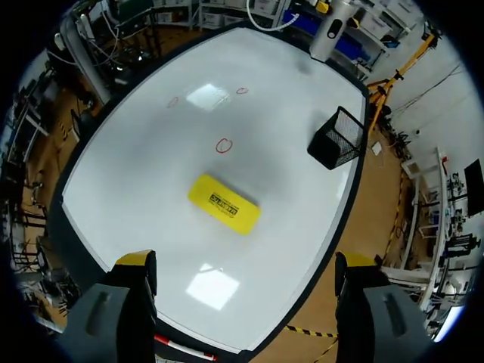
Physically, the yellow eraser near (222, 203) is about 11.0 cm in length.
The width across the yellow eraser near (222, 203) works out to 4.6 cm.
